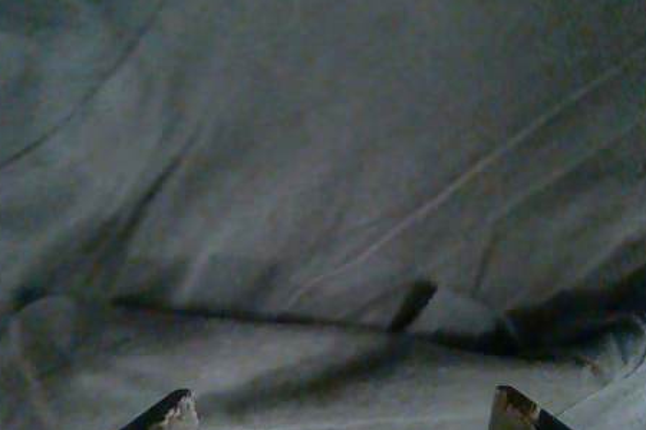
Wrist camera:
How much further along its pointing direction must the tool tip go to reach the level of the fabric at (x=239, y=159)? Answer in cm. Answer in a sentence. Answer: Depth-wise, along the approach, the fabric at (x=239, y=159) lies in front of the fingers by 7.4 centimeters.
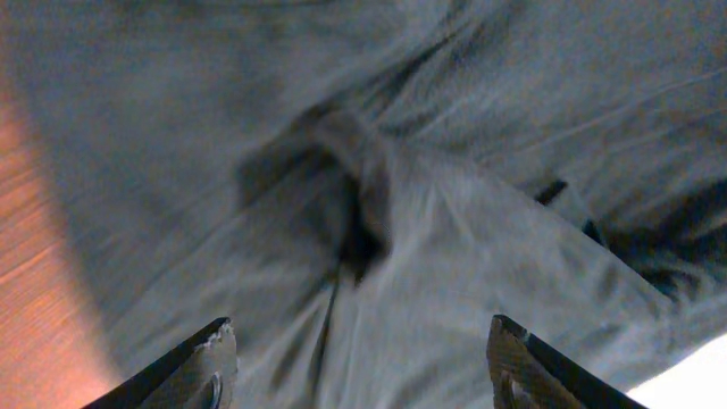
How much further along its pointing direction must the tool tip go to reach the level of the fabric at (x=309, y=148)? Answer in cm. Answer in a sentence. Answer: Depth-wise, along the approach, the fabric at (x=309, y=148) lies in front of the fingers by 8.0 centimeters.
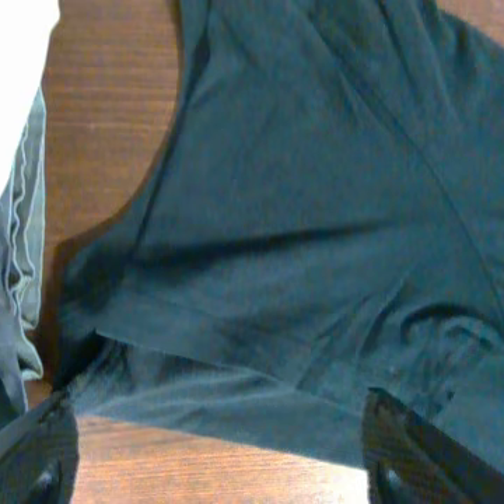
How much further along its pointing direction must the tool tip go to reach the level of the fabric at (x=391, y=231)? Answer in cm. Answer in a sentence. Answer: Depth-wise, along the approach, the fabric at (x=391, y=231) lies in front of the fingers by 16.6 centimeters.
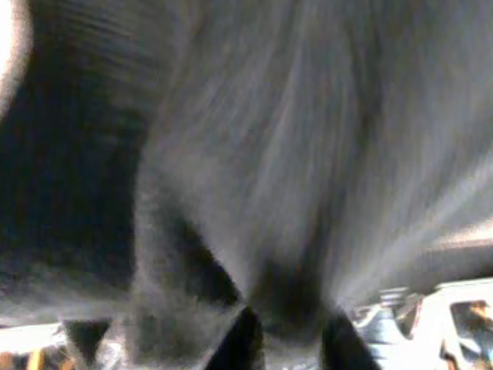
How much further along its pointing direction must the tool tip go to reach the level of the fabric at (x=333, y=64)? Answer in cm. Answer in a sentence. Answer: Depth-wise, along the approach, the fabric at (x=333, y=64) lies in front of the fingers by 7.2 centimeters.
